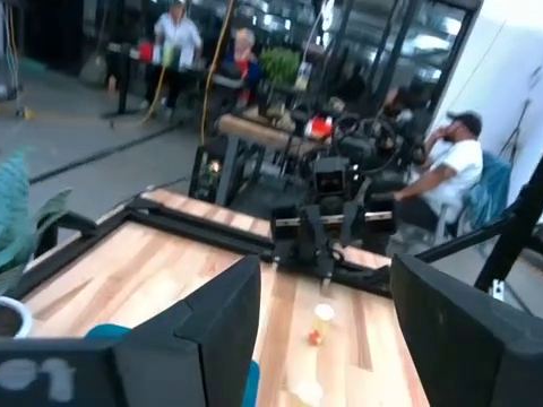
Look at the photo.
What depth does the camera see pixel (x=167, y=375) at? In centimeters, please. Round it. Digits only. Answer: 5
Determine the additional camera distance of pixel (x=112, y=25) over pixel (x=121, y=285). In centimeters, please. Round it. Digits only. Answer: 423
Quick one: depth of pixel (x=481, y=278)? In centimeters, please. Round it. Digits only. Answer: 71
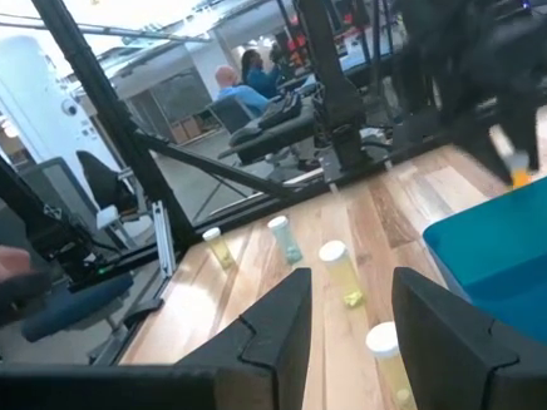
What depth does the camera see pixel (x=19, y=113) at? In centimeters, please. Round it. Digits only. Answer: 342
Determine the additional camera distance of pixel (x=304, y=103) over pixel (x=405, y=265). In centimeters, please. Round it. Digits only. Answer: 100
Quick one: depth of pixel (x=353, y=297)? In centimeters, please. Round it. Digits only. Answer: 41
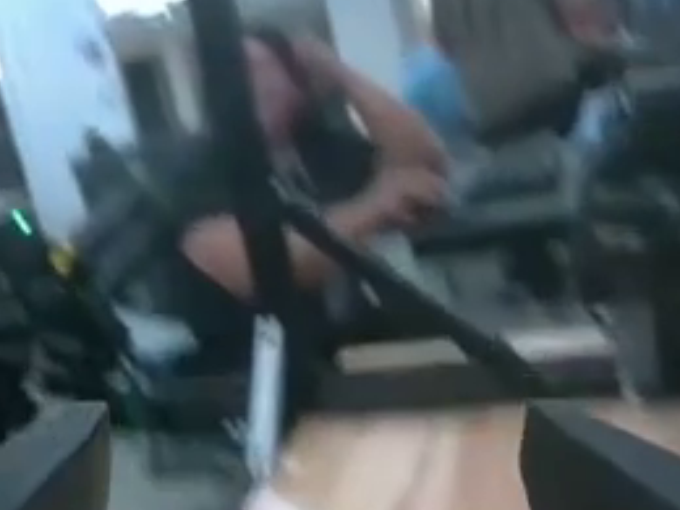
What depth does the camera see pixel (x=445, y=432) at? In centimeters, please. Round it. Digits only. Answer: 77
Determine the additional camera distance of pixel (x=126, y=341) over pixel (x=19, y=323). In centimeters, please. Round it. Digits only. Answer: 14
Quick one: depth of pixel (x=396, y=343)? In centimeters, please. Round it. Digits only. Answer: 88
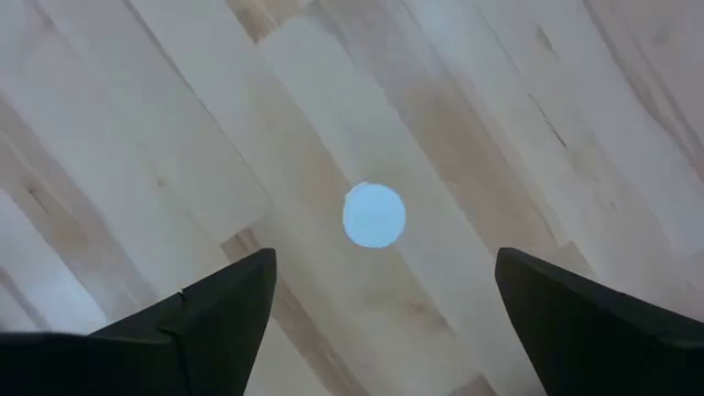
What depth does the camera see pixel (x=433, y=376) at? In centimeters, please. Round it. Digits only. Answer: 22
Quick one: depth of pixel (x=25, y=41)? In centimeters, please. Round it. Digits only. Answer: 20
